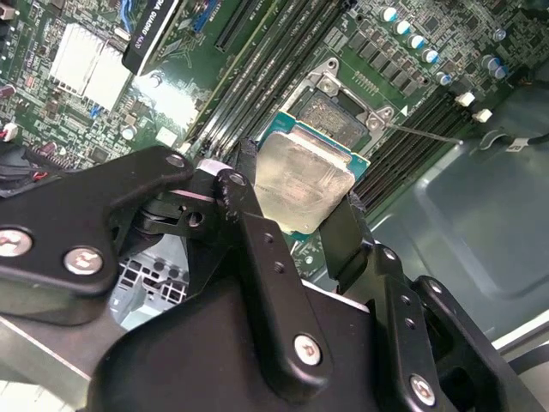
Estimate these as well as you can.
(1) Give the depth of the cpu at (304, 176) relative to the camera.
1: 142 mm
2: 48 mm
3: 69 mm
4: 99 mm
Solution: 1
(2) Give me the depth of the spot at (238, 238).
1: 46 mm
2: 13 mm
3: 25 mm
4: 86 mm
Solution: 4
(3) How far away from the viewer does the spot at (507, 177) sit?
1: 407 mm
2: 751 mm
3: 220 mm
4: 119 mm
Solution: 3
